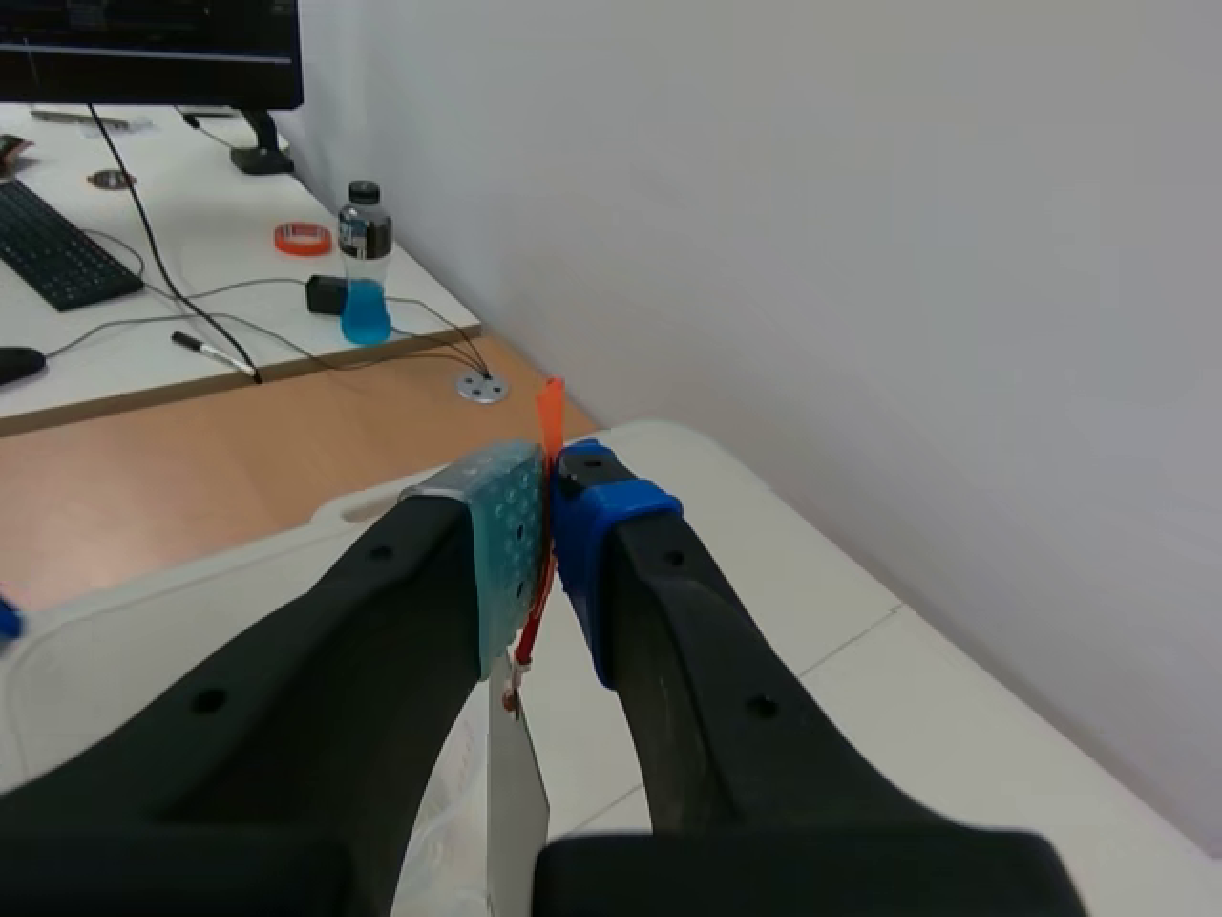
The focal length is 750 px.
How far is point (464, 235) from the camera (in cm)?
116.4
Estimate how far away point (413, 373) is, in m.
1.05
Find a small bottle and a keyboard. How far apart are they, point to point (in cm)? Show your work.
Small bottle: pixel (365, 291), depth ≈ 104.3 cm
Keyboard: pixel (58, 245), depth ≈ 107.6 cm
Difference across the image ≈ 47.1 cm
Depth difference = 107.6 - 104.3 = 3.3 cm
Distance = √(difference across the image² + depth difference²) = √(47.1² + 3.3²) = 47.2 cm
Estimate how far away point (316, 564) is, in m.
0.50
